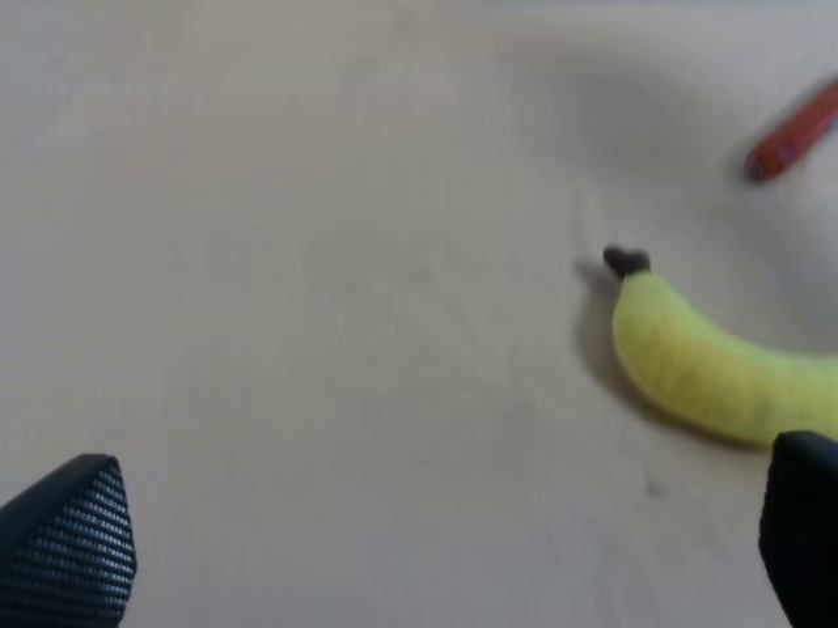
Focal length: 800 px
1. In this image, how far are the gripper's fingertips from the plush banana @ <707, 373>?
roughly 0.313 m
